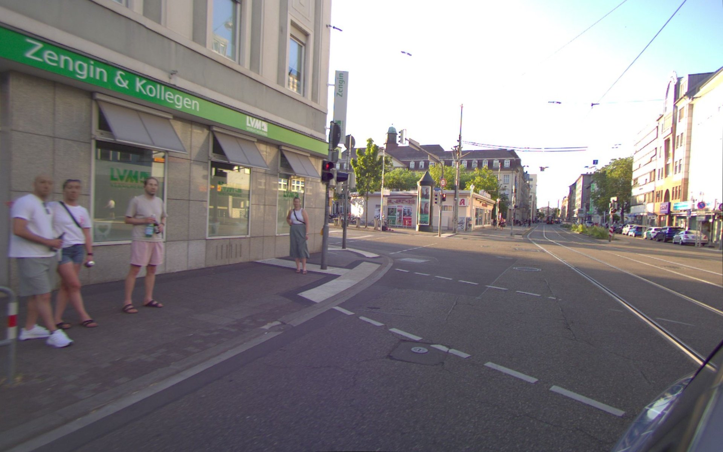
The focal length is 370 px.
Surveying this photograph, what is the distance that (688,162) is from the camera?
4646cm

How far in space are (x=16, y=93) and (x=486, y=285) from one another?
8859 mm

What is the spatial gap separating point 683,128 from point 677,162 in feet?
14.1

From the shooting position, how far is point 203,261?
28.8 feet

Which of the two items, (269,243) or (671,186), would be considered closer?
(269,243)

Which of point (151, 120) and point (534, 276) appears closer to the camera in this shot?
point (151, 120)

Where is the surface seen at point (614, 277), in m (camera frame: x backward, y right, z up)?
(-9.72, 6.71, -1.39)

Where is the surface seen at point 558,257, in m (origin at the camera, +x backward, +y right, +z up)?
(-14.49, 7.83, -1.32)

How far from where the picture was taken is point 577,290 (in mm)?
7639

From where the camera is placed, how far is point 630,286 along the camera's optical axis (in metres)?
8.42

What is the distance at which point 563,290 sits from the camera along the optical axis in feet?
25.2

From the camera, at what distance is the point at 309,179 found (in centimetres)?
1251

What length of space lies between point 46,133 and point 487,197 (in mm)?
47655

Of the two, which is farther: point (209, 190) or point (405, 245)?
point (405, 245)

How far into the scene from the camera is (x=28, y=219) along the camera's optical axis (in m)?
3.89

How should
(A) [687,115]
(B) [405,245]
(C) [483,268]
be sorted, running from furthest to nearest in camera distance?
(A) [687,115]
(B) [405,245]
(C) [483,268]

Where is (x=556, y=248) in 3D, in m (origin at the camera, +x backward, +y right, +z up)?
(-18.18, 9.72, -1.26)

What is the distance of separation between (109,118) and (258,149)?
3.87 meters

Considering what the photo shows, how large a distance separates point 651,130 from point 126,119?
267ft

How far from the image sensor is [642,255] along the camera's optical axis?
1676cm

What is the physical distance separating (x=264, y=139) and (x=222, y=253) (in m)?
3.30

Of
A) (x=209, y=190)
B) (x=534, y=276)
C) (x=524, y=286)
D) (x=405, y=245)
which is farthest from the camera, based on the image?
(x=405, y=245)

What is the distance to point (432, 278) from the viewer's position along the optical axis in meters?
8.77
